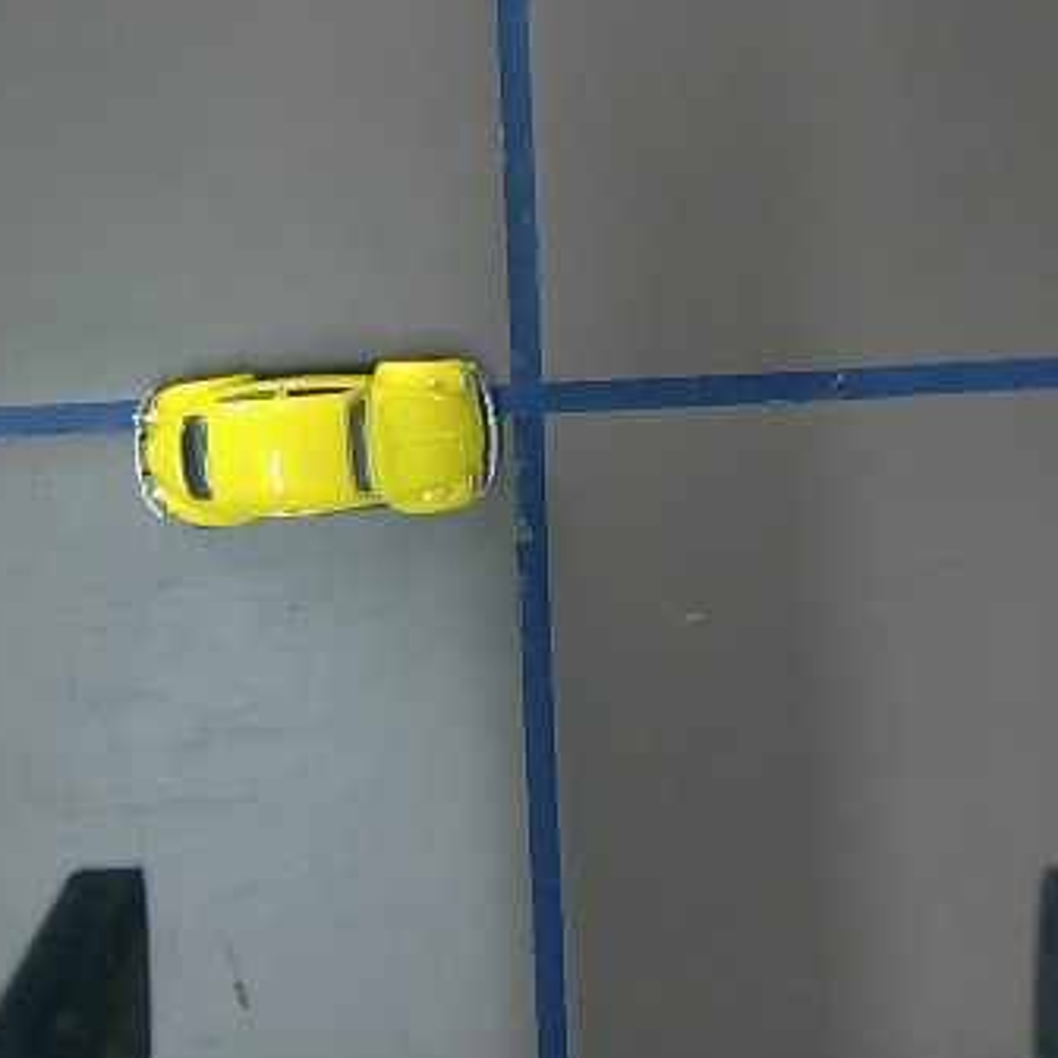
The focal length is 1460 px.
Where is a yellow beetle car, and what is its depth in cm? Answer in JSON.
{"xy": [240, 451], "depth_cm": 43.9}
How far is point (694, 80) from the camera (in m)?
0.468
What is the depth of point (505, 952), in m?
0.488
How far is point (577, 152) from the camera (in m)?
0.470
